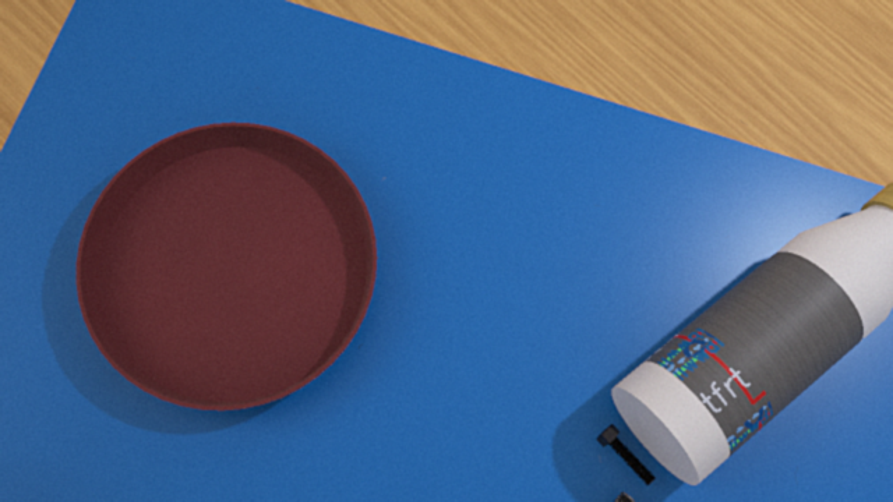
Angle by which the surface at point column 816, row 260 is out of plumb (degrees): 59
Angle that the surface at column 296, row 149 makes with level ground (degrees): 75
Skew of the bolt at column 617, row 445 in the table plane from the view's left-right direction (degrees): 47
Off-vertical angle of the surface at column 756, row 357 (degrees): 89
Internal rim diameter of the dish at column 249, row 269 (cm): 11.1
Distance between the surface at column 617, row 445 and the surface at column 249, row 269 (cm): 15.8
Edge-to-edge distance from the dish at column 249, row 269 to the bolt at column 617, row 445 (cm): 10.0
